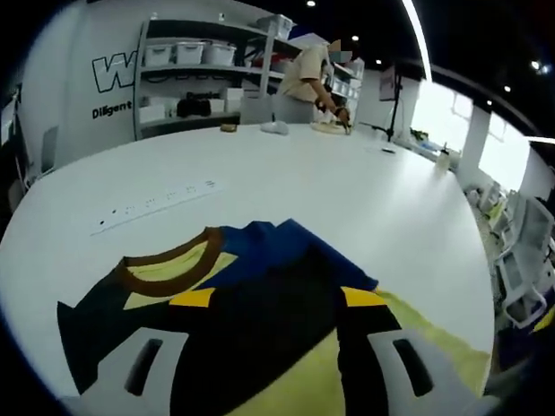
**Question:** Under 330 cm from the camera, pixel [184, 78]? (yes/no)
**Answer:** yes

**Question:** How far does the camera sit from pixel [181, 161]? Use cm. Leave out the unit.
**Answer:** 44.7

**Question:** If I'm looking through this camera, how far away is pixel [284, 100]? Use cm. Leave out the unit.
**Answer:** 119.8

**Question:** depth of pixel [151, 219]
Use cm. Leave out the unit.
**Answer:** 24.6

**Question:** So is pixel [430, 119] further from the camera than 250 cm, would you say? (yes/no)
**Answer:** yes

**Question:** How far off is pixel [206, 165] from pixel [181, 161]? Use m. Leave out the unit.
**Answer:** 0.082

